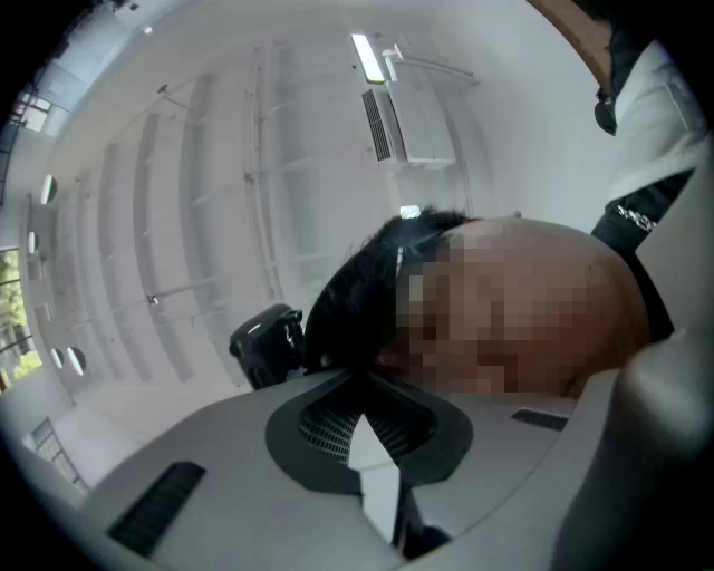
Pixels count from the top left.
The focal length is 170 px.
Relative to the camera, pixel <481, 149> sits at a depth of 1.39 m.
